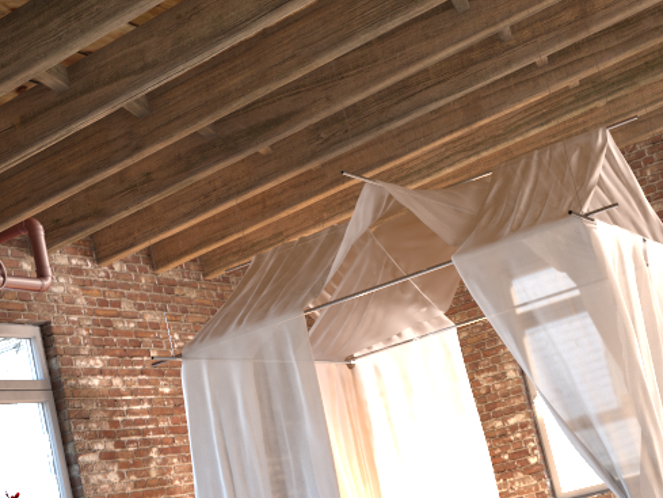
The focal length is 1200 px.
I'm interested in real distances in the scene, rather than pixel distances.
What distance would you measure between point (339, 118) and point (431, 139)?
2.19 ft

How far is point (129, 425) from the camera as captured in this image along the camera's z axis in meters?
7.62

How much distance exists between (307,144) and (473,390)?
2.82 metres

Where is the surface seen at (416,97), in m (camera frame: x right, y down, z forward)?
(0.48, -0.85, 6.83)

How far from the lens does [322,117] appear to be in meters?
6.50

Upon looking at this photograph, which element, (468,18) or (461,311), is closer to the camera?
(468,18)

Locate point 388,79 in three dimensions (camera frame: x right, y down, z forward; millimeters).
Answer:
(294, -872, 6261)

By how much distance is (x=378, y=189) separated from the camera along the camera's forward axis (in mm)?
5961

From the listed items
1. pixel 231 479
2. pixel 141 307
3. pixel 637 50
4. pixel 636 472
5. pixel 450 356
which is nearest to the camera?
pixel 636 472

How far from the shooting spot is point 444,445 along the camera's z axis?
723 cm

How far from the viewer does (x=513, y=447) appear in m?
8.84

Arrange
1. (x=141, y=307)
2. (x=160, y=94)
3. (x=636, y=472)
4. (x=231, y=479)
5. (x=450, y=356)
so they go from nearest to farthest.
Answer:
(x=636, y=472) → (x=231, y=479) → (x=160, y=94) → (x=450, y=356) → (x=141, y=307)

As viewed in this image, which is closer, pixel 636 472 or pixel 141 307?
pixel 636 472

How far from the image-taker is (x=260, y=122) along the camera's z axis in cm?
663

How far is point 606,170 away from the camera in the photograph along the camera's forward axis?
618cm

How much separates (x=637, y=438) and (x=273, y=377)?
180cm

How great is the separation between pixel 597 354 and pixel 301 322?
1.46m

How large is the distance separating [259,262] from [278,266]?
29cm

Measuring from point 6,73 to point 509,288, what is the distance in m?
2.33

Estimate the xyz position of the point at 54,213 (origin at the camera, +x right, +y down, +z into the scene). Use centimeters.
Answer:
(-166, -20, 731)

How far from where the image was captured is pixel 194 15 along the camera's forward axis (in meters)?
5.43

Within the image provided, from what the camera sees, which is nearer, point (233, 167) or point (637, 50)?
point (637, 50)

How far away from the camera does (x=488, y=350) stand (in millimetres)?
9021
